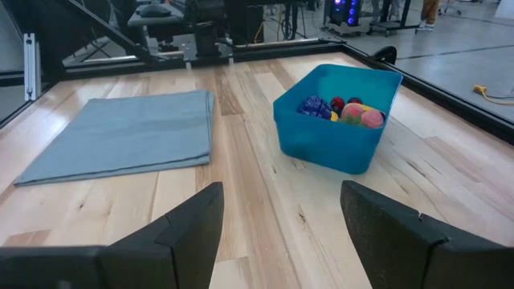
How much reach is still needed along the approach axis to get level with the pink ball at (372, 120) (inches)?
about 8.8 inches

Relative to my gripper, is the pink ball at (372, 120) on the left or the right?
right

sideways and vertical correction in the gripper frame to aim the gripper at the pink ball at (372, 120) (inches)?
right by 5.3 inches, down by 1.2 inches

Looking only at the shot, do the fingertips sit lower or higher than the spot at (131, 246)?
higher

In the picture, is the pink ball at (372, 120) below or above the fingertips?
above

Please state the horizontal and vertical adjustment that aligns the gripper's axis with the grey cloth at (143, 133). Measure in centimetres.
left by 18.3 centimetres, down by 6.5 centimetres

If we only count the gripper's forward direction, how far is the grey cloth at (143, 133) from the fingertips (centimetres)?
about 27.5 centimetres

